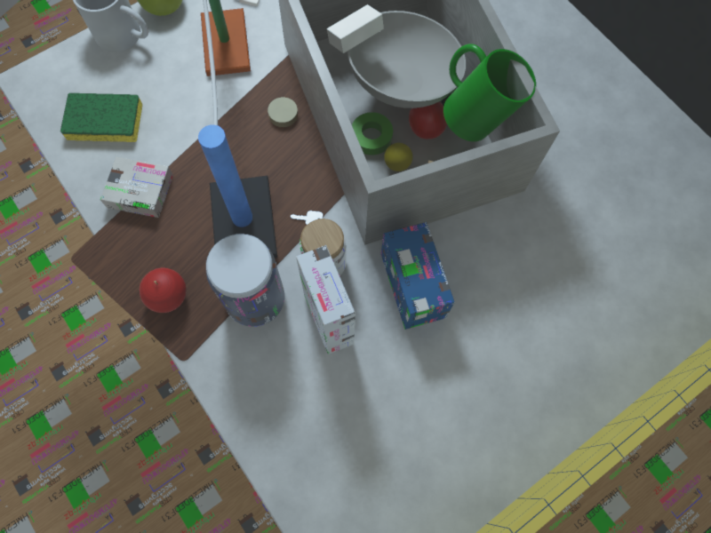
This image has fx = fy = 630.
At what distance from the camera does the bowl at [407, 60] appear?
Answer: Roughly 98.0 centimetres from the viewpoint.
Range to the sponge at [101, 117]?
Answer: Depth: 96.5 centimetres.
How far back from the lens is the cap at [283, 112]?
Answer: Close to 98.3 centimetres.
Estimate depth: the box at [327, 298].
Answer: Roughly 73.0 centimetres.
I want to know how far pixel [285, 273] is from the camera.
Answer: I'd say 91.0 centimetres.
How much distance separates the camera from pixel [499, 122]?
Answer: Pixel [499, 122] sits about 85.0 centimetres away.
